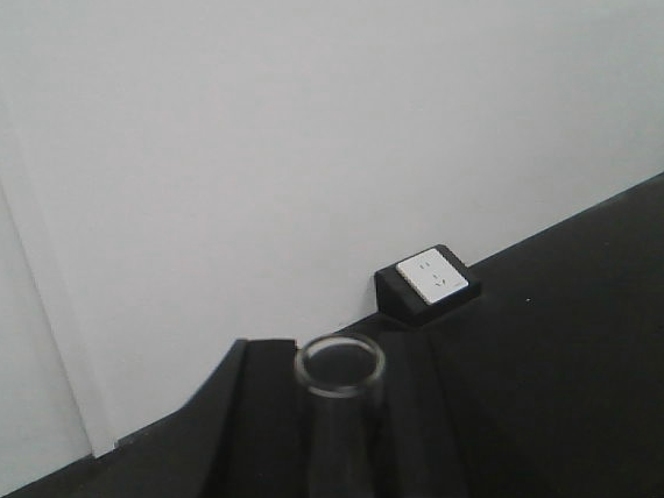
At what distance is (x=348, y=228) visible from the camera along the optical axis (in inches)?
33.46

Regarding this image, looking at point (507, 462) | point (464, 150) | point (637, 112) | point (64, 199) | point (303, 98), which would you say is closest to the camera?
point (507, 462)

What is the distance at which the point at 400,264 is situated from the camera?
90.2 centimetres

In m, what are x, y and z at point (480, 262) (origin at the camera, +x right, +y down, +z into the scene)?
(0.267, 0.024, 1.032)

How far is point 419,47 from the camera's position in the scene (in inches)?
33.73

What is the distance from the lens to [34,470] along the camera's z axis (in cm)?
66.1

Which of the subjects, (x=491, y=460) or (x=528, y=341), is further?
(x=528, y=341)

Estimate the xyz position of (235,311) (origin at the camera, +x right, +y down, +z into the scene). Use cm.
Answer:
(-12.8, 8.3, 76.8)

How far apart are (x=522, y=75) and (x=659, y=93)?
1.606 ft

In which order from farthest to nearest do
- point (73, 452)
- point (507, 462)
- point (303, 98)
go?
1. point (303, 98)
2. point (73, 452)
3. point (507, 462)

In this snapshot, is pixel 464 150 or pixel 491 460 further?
pixel 464 150

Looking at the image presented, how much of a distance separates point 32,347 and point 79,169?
199 mm

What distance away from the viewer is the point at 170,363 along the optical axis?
28.75 inches

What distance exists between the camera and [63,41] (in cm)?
58.4

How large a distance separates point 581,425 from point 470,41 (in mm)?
598

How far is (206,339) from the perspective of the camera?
2.468ft

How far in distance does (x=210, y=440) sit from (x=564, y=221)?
46.45 inches

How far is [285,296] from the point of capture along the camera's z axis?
0.811 meters

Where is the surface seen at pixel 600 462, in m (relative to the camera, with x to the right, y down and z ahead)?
(0.263, 0.209, 0.571)

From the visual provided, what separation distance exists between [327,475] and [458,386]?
2.8cm

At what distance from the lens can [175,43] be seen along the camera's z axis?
64.9cm

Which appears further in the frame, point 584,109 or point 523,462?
point 584,109
